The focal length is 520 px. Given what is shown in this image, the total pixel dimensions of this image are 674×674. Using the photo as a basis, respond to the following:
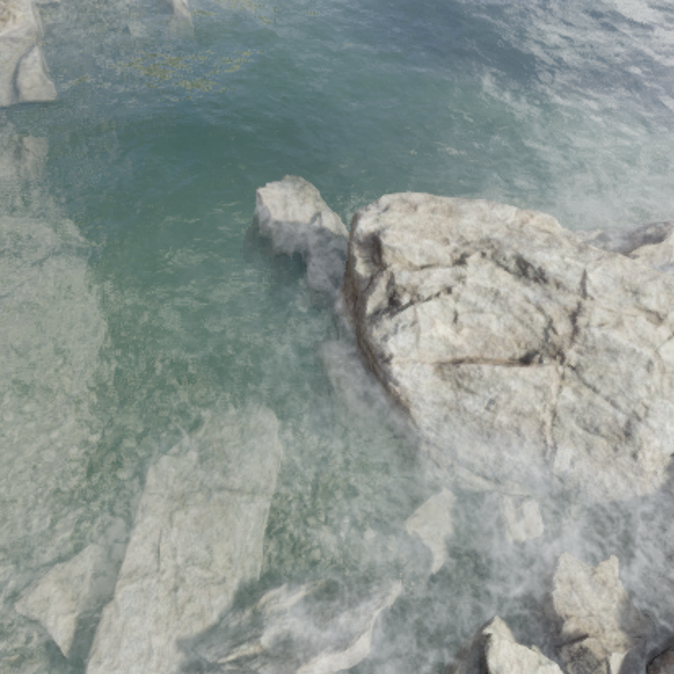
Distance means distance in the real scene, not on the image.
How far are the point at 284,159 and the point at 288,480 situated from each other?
8.40 metres

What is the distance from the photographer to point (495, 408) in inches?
336

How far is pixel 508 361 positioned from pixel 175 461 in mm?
5869

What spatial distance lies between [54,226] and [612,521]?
12.3m

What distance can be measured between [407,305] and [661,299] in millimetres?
3945

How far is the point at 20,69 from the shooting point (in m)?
12.3

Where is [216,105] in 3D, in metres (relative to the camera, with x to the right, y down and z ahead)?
(-3.38, -6.47, 14.00)

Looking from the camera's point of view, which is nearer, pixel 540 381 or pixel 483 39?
pixel 540 381

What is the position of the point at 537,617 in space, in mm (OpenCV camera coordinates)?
(2747, 3842, 7605)

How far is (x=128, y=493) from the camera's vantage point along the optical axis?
8970 mm

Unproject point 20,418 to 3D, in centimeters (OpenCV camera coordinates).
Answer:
(-574, 145, 933)

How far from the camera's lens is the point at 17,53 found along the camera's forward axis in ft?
41.4

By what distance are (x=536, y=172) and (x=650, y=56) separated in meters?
8.40

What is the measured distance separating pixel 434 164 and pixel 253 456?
955cm

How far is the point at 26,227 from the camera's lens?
11202 millimetres

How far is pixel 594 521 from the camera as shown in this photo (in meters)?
8.78

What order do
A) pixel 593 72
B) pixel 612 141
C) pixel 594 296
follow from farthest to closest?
pixel 593 72, pixel 612 141, pixel 594 296

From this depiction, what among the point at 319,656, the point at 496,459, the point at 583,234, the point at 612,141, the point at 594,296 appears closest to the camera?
the point at 319,656

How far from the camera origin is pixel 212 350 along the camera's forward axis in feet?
34.7

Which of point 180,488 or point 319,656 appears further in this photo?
point 180,488

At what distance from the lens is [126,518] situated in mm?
8705

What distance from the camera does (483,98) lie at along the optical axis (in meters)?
16.4

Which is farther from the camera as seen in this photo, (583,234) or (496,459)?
(583,234)
